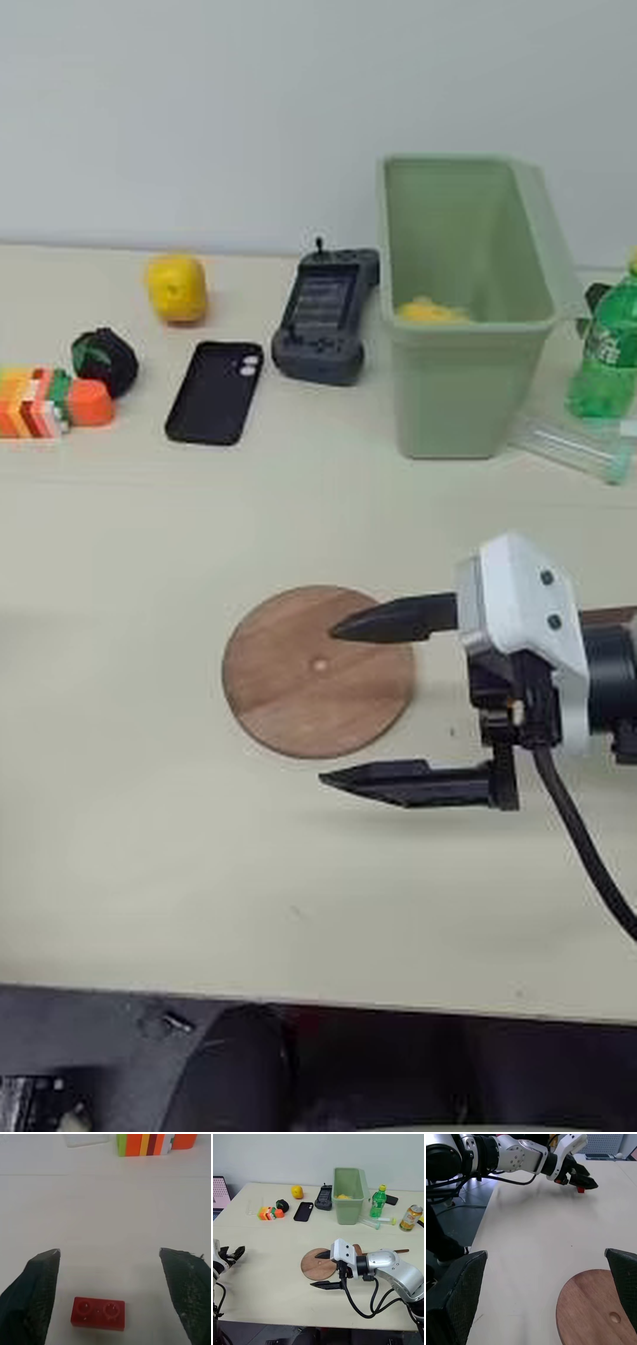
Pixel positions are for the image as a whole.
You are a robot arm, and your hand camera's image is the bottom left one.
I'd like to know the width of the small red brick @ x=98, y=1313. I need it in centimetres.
About 1.8 centimetres
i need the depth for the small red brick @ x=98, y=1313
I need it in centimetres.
About 11.1 centimetres
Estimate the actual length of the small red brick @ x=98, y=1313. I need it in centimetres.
About 3.3 centimetres
